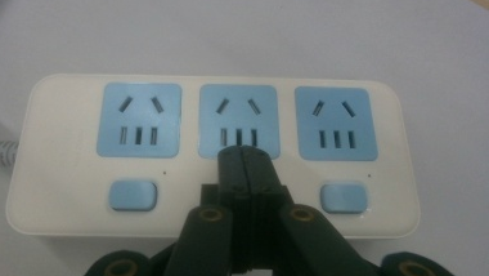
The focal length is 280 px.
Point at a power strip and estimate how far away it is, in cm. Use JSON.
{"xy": [126, 134], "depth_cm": 11.7}
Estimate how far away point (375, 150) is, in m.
0.118
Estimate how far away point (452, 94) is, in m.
0.162
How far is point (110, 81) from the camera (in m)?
0.124
